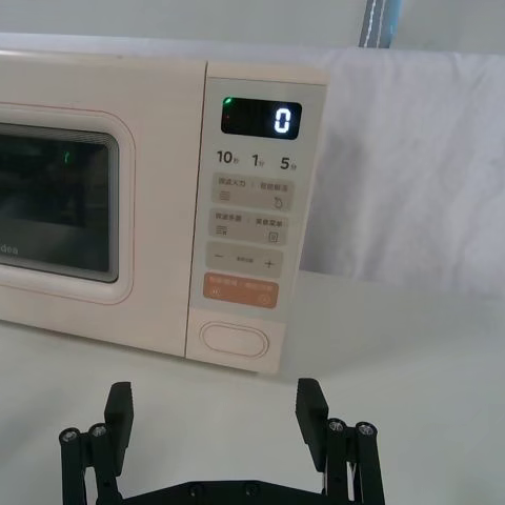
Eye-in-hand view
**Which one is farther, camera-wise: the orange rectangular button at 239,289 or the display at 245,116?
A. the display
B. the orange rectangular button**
B.

